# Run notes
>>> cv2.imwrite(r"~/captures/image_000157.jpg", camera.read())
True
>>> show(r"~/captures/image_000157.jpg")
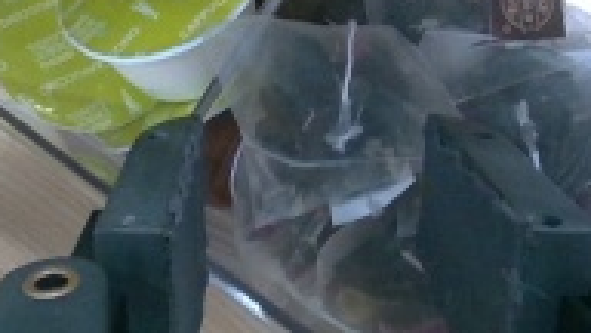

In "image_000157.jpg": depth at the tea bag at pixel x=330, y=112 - 142 mm
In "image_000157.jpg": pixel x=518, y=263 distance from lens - 75 mm
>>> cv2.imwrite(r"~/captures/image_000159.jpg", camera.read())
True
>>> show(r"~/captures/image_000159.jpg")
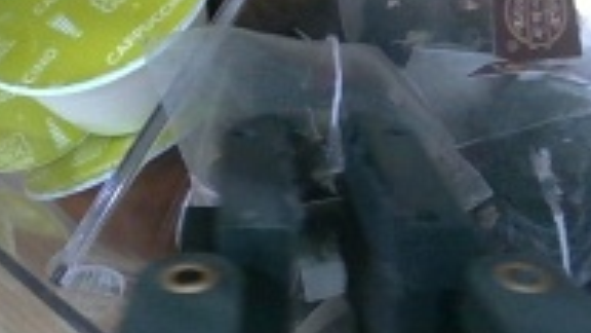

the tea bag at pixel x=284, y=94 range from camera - 97 mm
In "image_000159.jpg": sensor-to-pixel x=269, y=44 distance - 106 mm
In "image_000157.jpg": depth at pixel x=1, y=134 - 256 mm
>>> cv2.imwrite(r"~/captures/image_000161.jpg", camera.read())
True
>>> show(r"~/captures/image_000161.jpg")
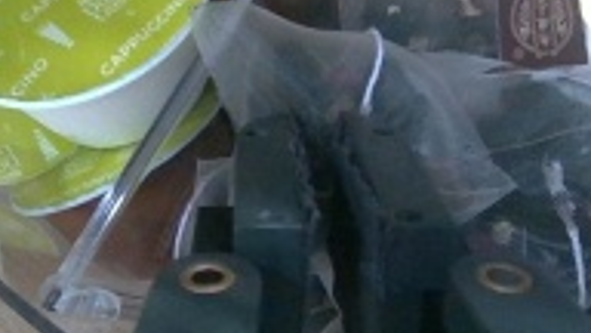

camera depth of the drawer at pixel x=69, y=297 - 105 mm
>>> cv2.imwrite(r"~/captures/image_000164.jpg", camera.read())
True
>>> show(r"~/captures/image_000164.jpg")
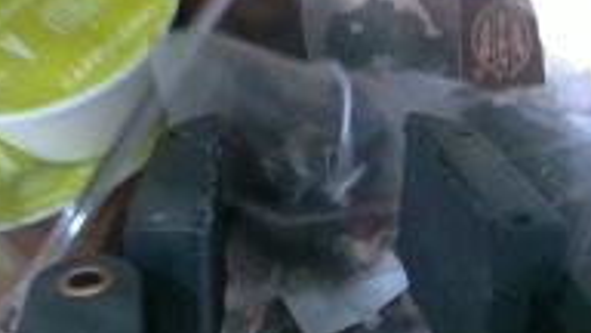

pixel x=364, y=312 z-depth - 112 mm
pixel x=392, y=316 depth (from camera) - 114 mm
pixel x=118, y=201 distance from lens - 122 mm
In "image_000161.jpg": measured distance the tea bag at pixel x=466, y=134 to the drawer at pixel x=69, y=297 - 65 mm
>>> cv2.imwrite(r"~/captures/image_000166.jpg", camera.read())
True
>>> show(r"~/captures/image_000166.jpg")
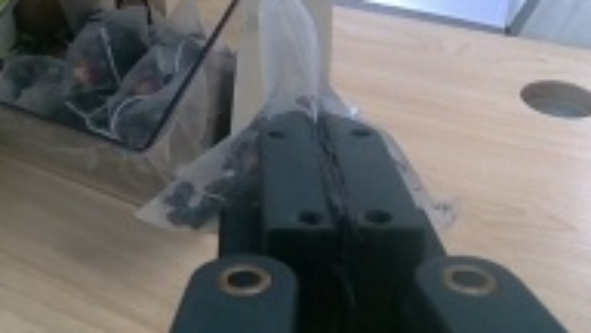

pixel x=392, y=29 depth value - 546 mm
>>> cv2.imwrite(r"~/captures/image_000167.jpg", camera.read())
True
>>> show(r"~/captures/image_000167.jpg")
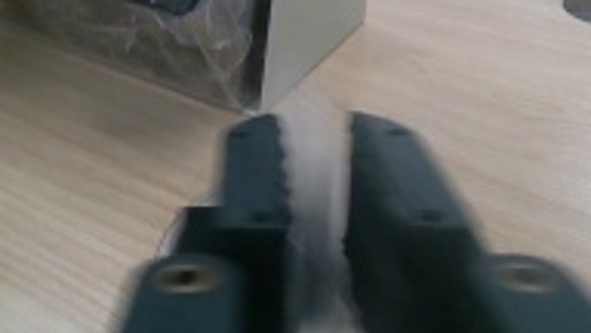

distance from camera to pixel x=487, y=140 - 334 mm
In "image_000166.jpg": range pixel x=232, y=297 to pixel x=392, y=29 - 501 mm
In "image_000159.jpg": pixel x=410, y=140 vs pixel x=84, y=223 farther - Pixel x=84, y=223
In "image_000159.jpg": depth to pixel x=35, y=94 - 114 mm
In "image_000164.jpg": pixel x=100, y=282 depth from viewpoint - 70 mm
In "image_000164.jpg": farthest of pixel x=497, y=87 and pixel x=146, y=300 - Pixel x=497, y=87
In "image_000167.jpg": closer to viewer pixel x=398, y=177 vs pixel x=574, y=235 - Pixel x=398, y=177
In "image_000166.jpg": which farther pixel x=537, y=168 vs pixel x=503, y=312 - Pixel x=537, y=168
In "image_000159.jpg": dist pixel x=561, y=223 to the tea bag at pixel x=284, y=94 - 49 mm
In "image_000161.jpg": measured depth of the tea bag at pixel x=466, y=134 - 92 mm
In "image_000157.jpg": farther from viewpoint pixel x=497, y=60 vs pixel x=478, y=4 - Pixel x=478, y=4
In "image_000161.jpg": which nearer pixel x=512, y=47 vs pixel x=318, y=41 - Pixel x=318, y=41
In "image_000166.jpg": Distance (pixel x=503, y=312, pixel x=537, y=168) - 346 mm
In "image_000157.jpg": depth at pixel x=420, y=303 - 149 mm
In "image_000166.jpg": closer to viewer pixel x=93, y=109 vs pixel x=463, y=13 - Pixel x=93, y=109
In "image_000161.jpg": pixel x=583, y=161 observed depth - 107 mm
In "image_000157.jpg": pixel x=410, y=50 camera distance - 152 mm
